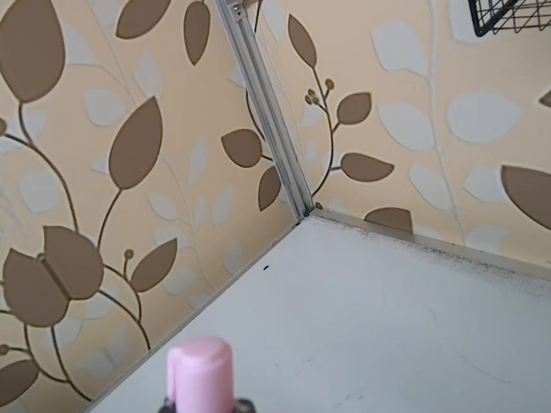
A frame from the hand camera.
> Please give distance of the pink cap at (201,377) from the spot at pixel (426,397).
0.458 m
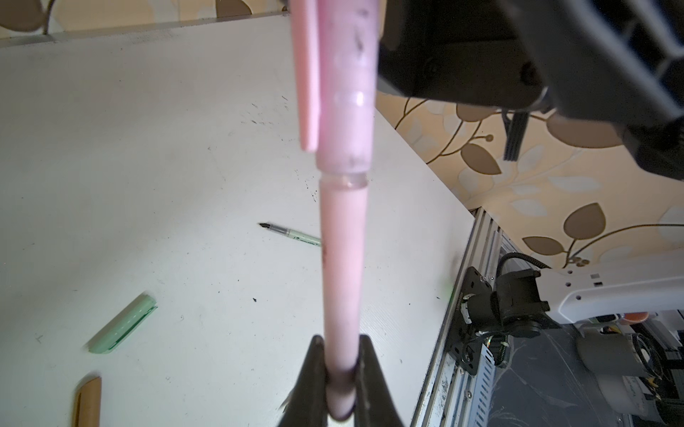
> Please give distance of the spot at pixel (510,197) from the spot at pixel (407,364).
0.499 m
